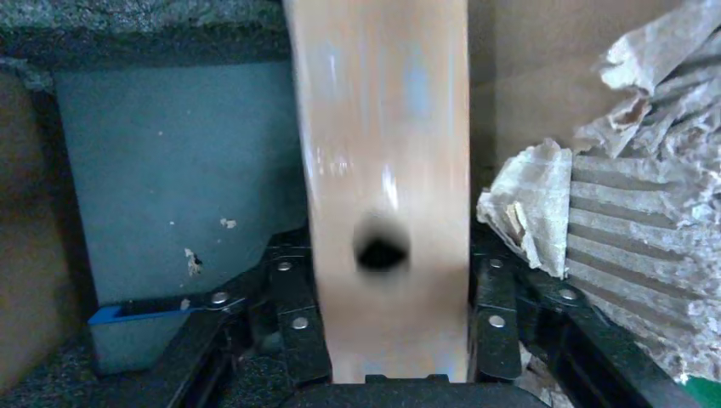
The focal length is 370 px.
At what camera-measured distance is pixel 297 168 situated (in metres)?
0.235
